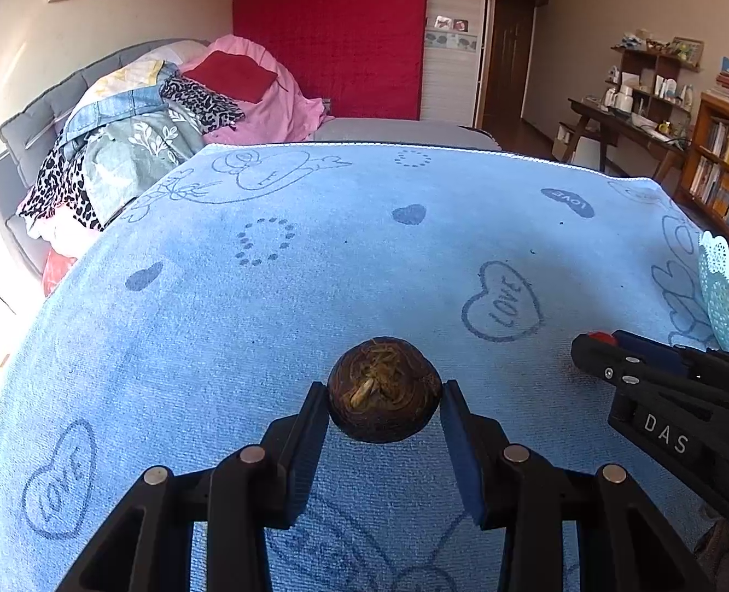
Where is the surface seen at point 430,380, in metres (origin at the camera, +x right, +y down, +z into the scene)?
(0.023, 0.029, 0.113)

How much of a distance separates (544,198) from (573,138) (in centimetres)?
256.1

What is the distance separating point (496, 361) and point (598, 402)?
0.226 ft

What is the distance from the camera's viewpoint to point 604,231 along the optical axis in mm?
292

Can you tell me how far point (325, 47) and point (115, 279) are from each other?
2.984 m

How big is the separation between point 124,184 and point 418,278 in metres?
0.828

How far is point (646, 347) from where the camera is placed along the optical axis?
133 mm

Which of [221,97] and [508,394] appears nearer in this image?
[508,394]

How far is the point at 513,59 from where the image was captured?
12.622 ft

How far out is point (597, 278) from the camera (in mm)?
234

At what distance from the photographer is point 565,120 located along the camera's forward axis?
9.582ft

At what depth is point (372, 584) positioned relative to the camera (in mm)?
97

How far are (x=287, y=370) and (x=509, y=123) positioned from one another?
200.91 inches

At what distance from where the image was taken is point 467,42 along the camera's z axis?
2403 mm

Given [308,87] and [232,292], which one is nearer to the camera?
[232,292]

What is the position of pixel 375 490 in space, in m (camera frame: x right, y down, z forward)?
(0.004, 0.084, 0.128)

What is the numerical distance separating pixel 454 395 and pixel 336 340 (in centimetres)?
9.7

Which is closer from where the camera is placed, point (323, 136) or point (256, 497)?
point (256, 497)

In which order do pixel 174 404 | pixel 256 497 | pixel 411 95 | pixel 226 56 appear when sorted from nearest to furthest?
pixel 256 497 → pixel 174 404 → pixel 226 56 → pixel 411 95

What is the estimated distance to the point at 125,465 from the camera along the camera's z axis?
122 mm

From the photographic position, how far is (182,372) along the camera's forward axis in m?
0.167

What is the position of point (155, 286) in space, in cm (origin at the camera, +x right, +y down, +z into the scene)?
(-15.8, -0.8, 21.9)

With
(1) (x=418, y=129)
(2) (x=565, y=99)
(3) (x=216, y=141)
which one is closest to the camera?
(3) (x=216, y=141)
